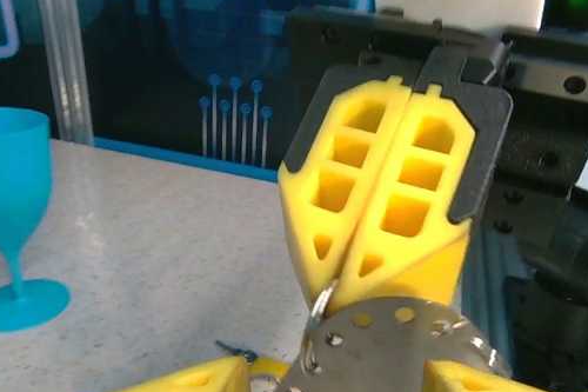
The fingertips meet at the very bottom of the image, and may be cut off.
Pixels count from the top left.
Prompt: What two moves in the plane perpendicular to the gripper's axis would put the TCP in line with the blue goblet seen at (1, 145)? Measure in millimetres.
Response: left: 231 millimetres, down: 26 millimetres

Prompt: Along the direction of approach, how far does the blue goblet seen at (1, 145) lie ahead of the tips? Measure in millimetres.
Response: 228 millimetres

